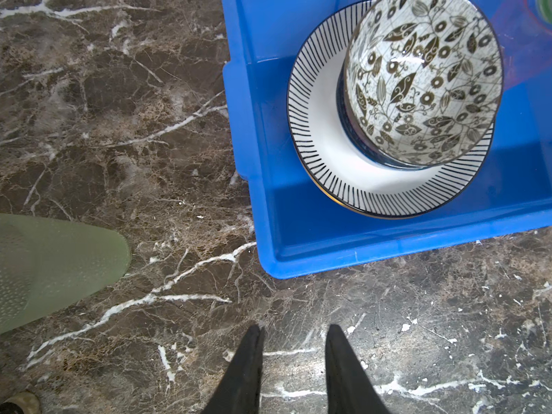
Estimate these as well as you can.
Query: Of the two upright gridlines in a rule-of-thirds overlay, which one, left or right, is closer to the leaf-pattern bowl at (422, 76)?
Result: Right
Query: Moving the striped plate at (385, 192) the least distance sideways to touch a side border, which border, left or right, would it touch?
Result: Right
